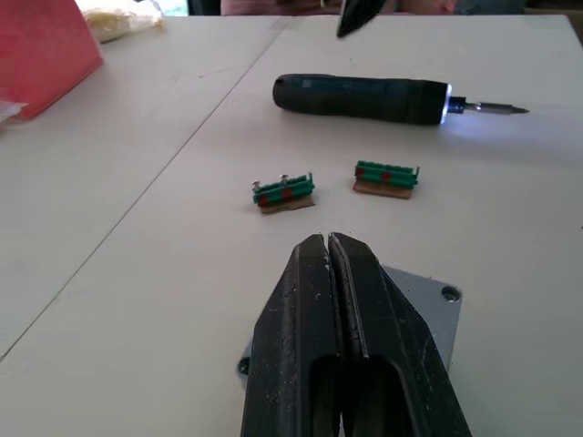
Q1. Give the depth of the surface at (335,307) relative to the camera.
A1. Estimated at 2.6 inches.

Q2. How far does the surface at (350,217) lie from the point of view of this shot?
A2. Approximately 10.9 inches.

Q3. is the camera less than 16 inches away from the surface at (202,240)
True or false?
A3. True

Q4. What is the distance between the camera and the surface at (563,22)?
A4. The camera is 19.3 inches from the surface at (563,22).

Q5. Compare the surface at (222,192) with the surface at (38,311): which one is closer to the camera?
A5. Closer: the surface at (38,311)

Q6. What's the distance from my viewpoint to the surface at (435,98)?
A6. That's 12.8 inches.

